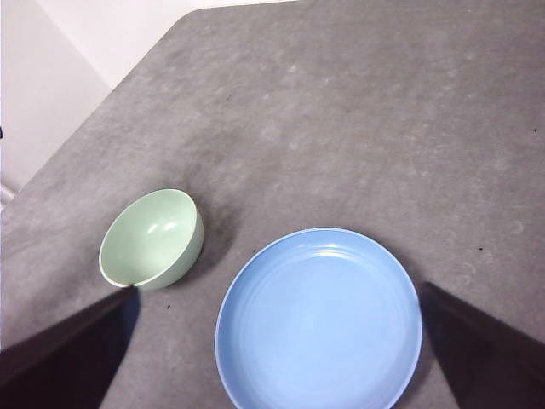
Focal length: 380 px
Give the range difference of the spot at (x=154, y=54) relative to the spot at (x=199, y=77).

13.8 centimetres

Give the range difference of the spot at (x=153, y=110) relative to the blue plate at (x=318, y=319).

36.0 centimetres

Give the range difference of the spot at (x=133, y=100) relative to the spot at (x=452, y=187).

37.4 centimetres

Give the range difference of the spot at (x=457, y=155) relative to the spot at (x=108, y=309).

33.5 centimetres

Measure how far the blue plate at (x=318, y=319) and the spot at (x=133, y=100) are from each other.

62.4 centimetres

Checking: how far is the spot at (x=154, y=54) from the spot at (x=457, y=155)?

72.4 centimetres

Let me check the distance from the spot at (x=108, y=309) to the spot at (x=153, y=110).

70.1 centimetres

